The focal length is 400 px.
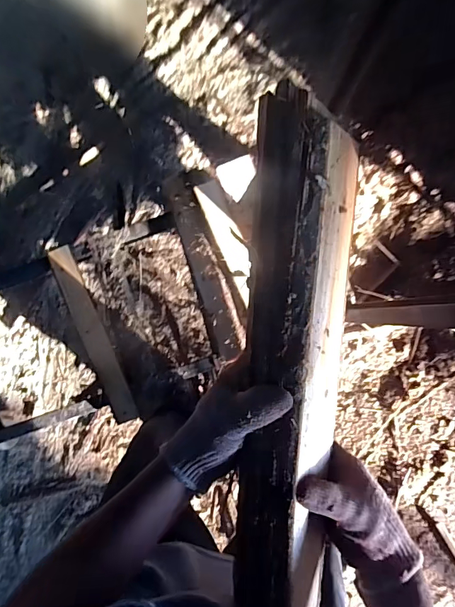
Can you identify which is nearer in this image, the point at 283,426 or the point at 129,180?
the point at 283,426

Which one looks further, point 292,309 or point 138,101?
point 138,101

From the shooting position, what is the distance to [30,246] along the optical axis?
125.2 centimetres

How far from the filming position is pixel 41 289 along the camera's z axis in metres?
1.240

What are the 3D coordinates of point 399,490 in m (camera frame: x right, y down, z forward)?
(0.545, 0.595, 1.219)

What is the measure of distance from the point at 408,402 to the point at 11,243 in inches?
53.28

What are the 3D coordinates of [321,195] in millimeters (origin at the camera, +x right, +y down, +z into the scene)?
(76, -86, 329)

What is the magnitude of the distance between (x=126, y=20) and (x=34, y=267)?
800mm

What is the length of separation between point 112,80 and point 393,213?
96.0 cm

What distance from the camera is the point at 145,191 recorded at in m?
1.272

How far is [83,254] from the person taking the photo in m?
1.057

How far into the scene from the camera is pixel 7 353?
4.029 feet

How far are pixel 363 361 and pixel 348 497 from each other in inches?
37.40

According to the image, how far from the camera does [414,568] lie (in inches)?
13.63

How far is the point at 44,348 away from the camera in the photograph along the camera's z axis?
123.9cm

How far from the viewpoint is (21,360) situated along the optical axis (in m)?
1.232

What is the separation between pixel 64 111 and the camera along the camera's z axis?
1.273 meters

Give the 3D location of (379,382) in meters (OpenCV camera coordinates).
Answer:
(0.483, 0.254, 1.253)

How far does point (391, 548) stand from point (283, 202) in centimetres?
32.3

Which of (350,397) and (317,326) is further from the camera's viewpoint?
(350,397)

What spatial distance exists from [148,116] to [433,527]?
157.4 centimetres
